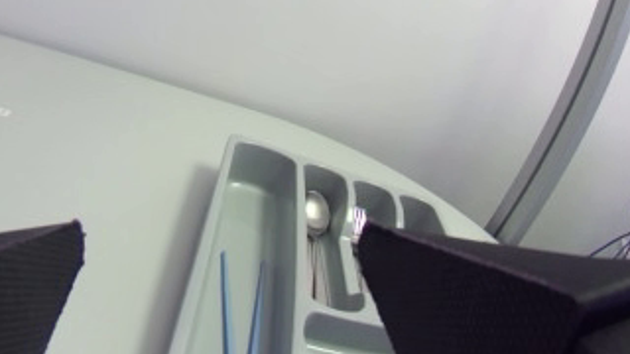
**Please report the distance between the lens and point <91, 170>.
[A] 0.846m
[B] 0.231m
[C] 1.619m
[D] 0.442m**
D

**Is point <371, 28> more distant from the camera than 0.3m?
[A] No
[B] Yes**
B

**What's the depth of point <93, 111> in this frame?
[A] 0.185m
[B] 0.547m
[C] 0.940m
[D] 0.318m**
B

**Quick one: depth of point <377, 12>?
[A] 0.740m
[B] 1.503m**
A

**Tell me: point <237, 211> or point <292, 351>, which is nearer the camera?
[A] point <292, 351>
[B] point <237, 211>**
A

